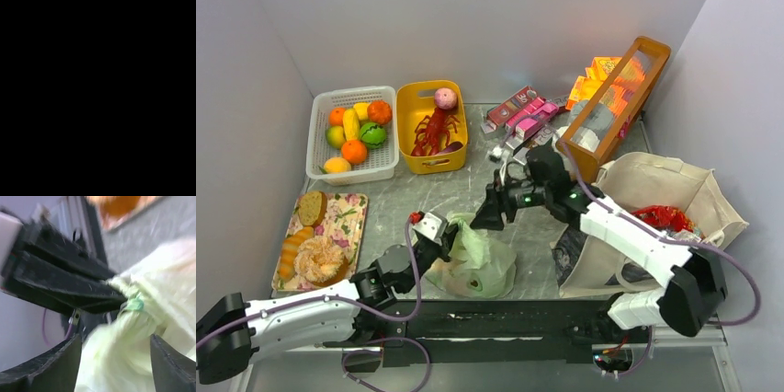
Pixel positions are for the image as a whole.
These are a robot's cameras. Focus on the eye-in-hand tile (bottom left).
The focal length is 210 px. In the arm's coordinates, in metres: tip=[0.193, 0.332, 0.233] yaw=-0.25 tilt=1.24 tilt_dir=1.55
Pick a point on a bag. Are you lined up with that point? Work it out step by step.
Bag: at (170, 320)
Spot straight below the gripper: (146, 347)
Error right in the picture: about 0.026 m
Error up in the picture: about 0.021 m
Picture right, in the arm's axes = (cos(yaw), sin(yaw)) = (cos(-0.25), sin(-0.25)) = (0.969, -0.247)
Picture up, in the arm's axes = (-sin(yaw), cos(yaw)) = (0.247, 0.969)
Move = error right * picture right + error up * picture up = 0.026 * (0.969, -0.247) + 0.021 * (0.247, 0.969) = (0.030, 0.014) m
Goal = tip + move = (0.193, 0.332) + (0.030, 0.014) = (0.223, 0.346) m
Distance to move = sqrt(0.030^2 + 0.014^2) = 0.033 m
Lined up (within 0.02 m)? 0.033 >= 0.02, so no
